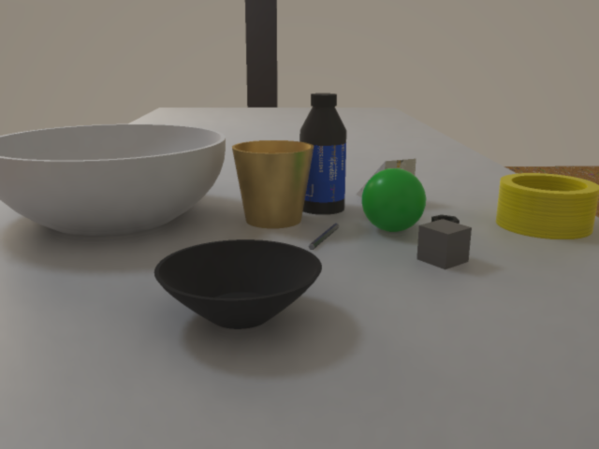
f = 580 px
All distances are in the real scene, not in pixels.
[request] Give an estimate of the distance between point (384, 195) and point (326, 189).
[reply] 4.1 inches
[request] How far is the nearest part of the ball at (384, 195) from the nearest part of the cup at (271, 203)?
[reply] 2.4 inches
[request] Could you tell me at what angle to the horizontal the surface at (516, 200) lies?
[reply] 90 deg
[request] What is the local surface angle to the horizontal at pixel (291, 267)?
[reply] 48 deg
